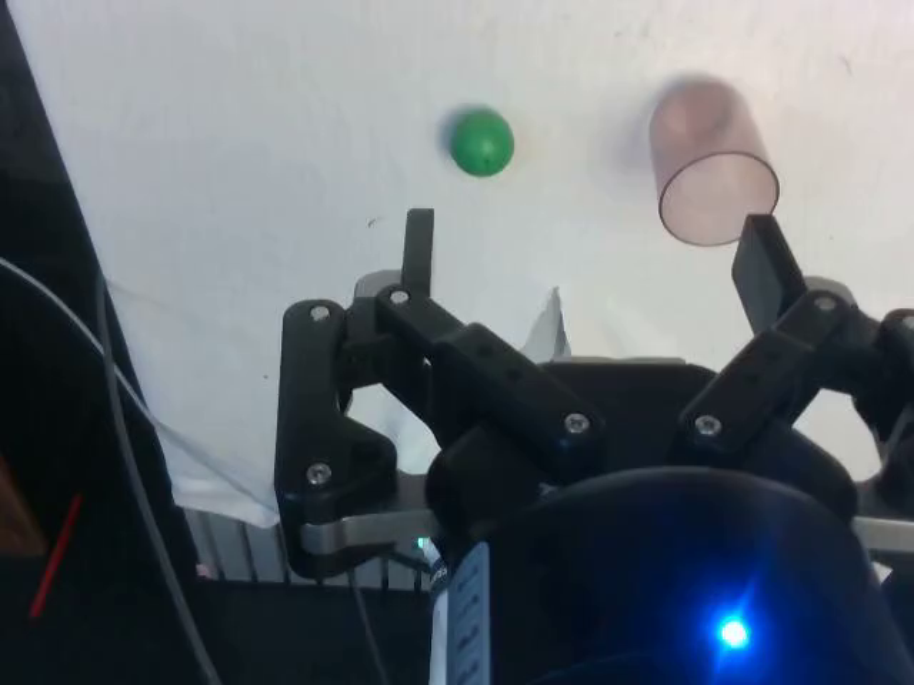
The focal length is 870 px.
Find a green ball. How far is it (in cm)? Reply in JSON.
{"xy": [480, 141], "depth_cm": 56.8}
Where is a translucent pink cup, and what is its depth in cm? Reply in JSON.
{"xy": [711, 166], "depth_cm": 50.3}
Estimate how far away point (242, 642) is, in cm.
103.8
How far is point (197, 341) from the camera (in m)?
0.763
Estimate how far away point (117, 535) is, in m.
1.100
